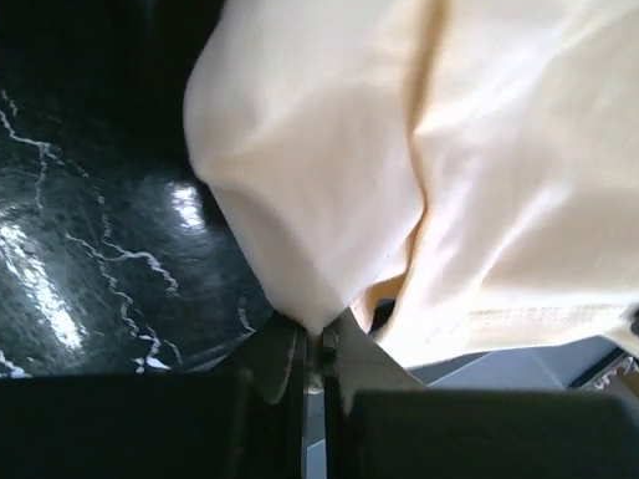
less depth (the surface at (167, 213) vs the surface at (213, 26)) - The surface at (213, 26)
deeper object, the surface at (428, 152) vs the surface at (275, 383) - The surface at (428, 152)
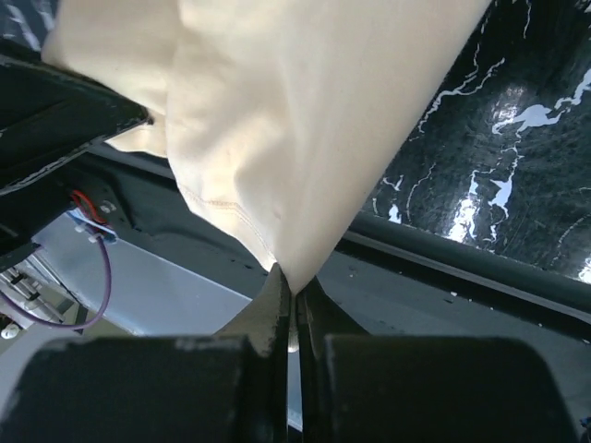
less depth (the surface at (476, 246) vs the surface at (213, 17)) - The surface at (213, 17)
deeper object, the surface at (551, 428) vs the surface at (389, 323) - The surface at (389, 323)
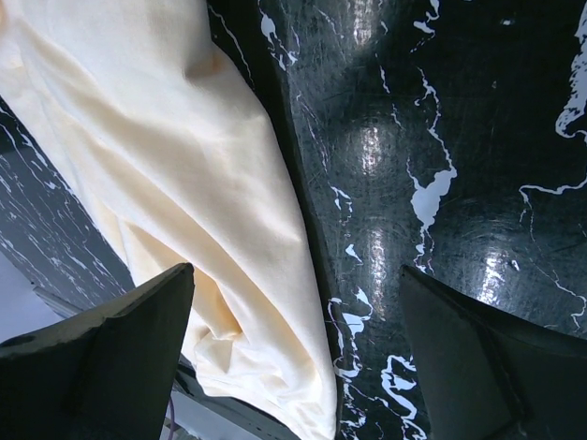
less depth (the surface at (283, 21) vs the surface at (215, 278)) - The surface at (283, 21)
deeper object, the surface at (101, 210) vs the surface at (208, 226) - The surface at (101, 210)
